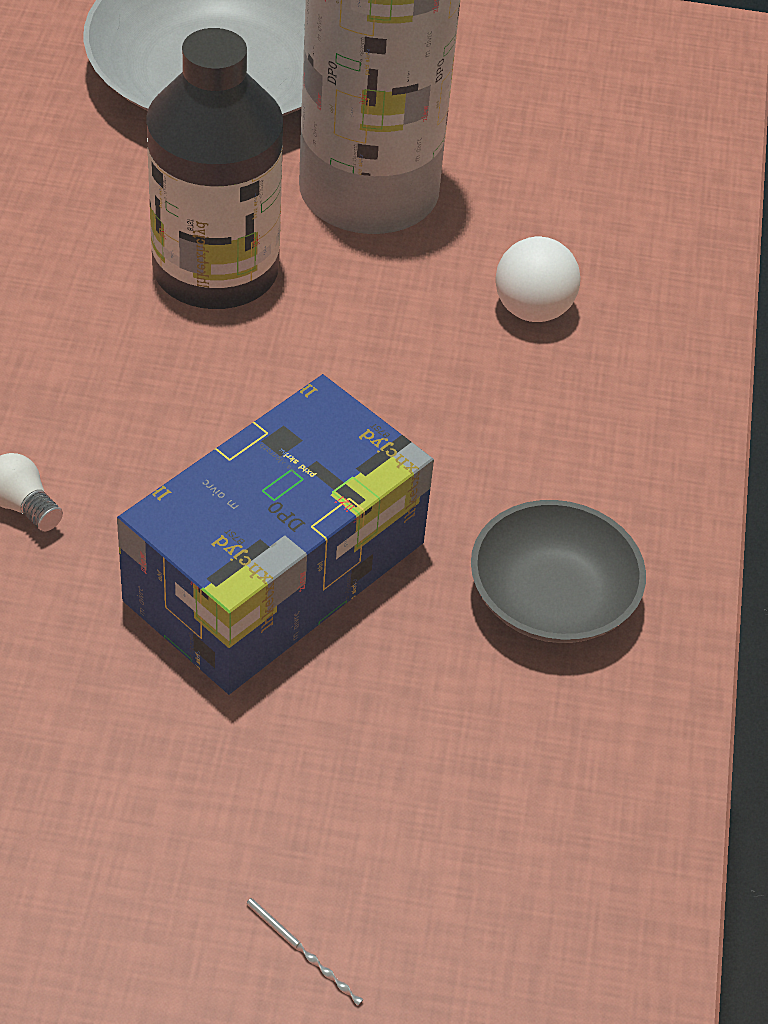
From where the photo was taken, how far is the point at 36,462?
938 mm

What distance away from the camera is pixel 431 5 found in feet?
3.107

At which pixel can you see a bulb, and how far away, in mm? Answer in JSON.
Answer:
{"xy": [26, 492], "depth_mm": 900}

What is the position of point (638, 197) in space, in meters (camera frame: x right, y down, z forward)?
(0.138, -0.171, 1.082)

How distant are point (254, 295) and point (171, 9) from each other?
231 millimetres

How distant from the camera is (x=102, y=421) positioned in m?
0.956

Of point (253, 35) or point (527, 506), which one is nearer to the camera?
point (527, 506)

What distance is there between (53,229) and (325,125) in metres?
0.154

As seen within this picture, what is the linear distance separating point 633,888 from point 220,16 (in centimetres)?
58.9

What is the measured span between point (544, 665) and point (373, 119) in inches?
11.63

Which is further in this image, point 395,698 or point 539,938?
point 395,698

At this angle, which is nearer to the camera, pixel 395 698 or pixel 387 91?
pixel 395 698

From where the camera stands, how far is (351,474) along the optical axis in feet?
2.837

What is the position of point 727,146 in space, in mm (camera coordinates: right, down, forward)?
(192, -204, 1114)

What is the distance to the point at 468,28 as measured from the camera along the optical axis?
1.167m

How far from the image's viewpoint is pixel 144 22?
1.137 meters

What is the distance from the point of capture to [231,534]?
0.840 meters

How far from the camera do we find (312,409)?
0.887 meters

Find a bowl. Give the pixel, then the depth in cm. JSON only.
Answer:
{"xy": [558, 570], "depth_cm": 91.1}
